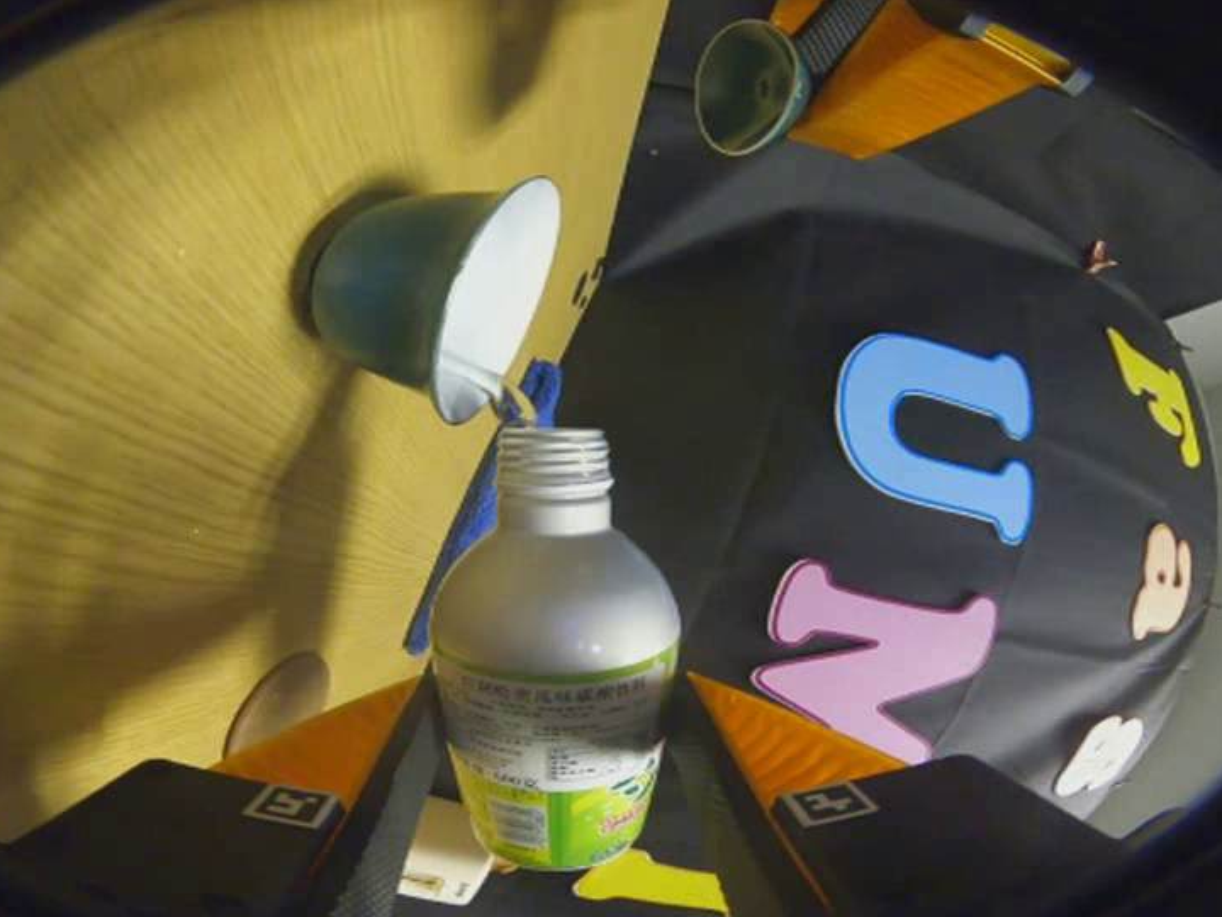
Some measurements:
Q: teleop here, will the bottle fit between the pads at 3 cm open? Return a boolean.
A: False
Q: Compute the depth of the cup near (435, 265) in camera coordinates.
A: About 9.9 cm from the camera.
